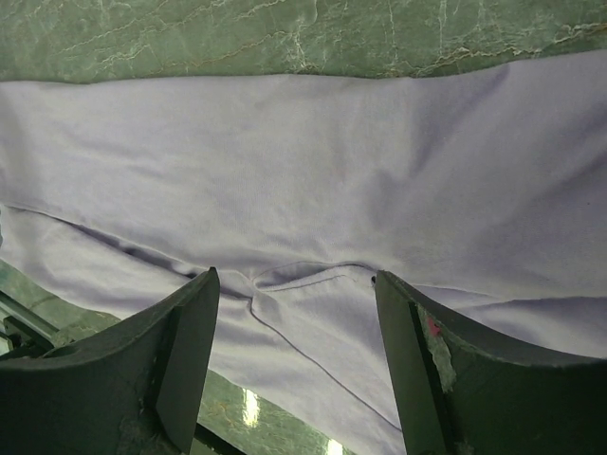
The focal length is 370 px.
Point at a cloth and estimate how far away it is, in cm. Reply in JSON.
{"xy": [302, 185], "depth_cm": 22.7}
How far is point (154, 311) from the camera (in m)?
0.102
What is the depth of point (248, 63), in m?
0.229
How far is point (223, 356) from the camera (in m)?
0.309
